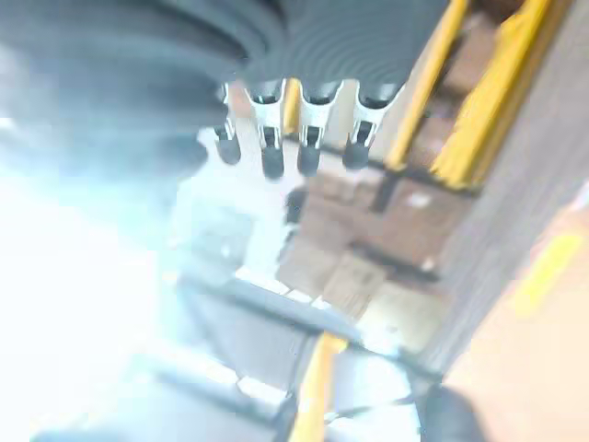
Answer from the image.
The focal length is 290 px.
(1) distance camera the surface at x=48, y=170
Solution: 7.0cm.
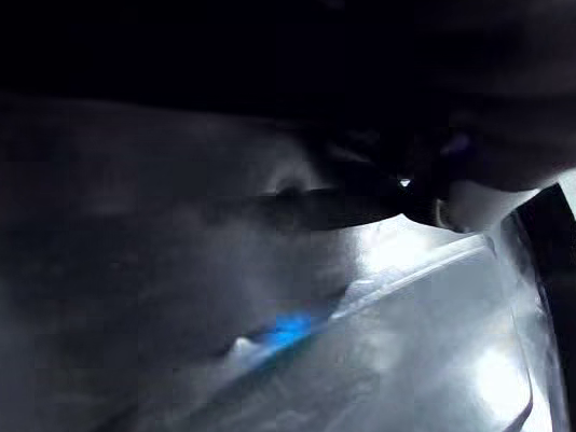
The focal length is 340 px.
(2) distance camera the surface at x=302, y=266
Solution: 10.4cm.
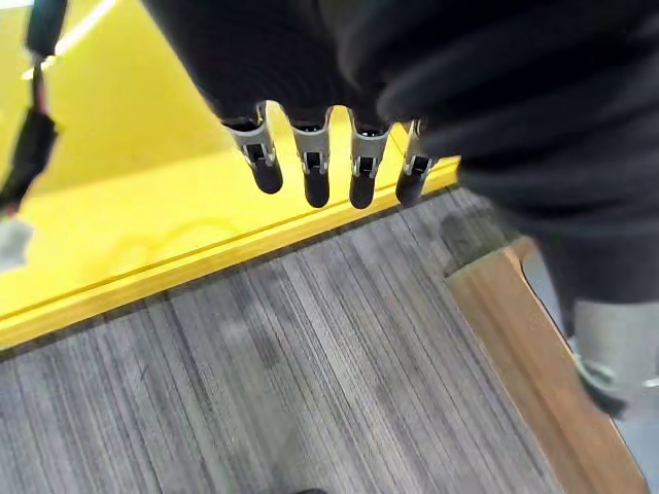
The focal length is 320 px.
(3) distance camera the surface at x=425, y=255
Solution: 72.2cm.
